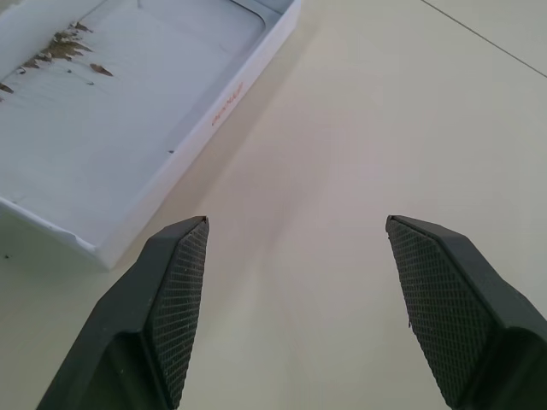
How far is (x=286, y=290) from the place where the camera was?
0.154 m

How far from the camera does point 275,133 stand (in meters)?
0.193

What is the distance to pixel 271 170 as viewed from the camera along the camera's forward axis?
0.183 m

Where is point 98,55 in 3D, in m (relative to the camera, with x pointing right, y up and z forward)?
(-0.097, 0.085, 0.191)

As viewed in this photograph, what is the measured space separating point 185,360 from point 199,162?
0.379 feet

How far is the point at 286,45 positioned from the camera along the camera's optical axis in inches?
8.87

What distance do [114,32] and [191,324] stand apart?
192mm

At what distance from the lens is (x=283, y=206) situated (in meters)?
0.174

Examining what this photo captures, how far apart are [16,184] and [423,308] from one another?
16.8 cm

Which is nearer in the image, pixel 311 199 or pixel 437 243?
pixel 437 243

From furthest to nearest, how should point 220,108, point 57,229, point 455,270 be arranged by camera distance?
1. point 220,108
2. point 57,229
3. point 455,270

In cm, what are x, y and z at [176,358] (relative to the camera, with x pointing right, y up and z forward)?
(-1.9, -3.2, 6.9)

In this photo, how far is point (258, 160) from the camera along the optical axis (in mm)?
184

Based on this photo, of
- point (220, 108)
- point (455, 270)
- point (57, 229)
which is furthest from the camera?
point (220, 108)

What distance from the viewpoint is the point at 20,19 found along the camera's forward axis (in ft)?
0.551

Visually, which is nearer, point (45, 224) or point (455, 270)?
point (455, 270)

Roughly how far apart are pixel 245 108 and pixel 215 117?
1.15 inches

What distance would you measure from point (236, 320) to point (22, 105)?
150 millimetres

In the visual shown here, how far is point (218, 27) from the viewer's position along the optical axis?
21.6 cm

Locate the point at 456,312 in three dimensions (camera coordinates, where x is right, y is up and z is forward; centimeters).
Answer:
(3.7, -2.1, 6.6)

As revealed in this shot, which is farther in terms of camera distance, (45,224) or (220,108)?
(220,108)

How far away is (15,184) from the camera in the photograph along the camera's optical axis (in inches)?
5.86

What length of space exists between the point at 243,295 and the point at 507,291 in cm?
10.6
